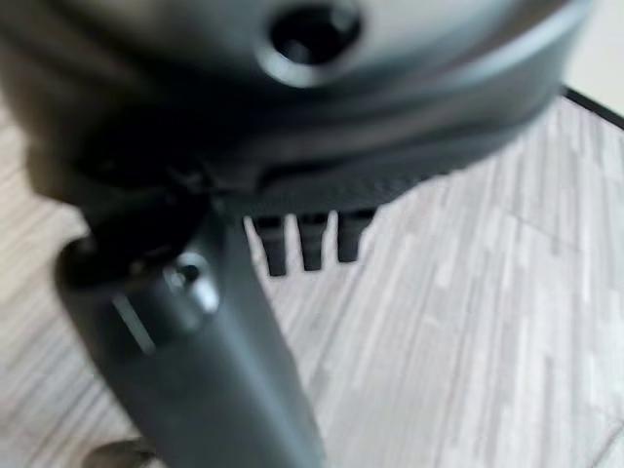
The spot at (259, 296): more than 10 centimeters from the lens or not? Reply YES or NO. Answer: NO
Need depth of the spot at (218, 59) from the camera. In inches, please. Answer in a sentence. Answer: The camera sees the spot at (218, 59) at a depth of 1.7 inches.
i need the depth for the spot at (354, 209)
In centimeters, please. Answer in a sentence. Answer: Looking through the camera, the spot at (354, 209) is about 7.6 centimeters away.
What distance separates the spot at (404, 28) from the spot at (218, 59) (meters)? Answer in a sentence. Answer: Between the spot at (404, 28) and the spot at (218, 59), the distance is 0.027 meters.
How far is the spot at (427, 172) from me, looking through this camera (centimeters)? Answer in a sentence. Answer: The distance between the lens and the spot at (427, 172) is 6.2 centimeters.
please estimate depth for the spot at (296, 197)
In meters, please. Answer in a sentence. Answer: The camera sees the spot at (296, 197) at a depth of 0.066 meters.
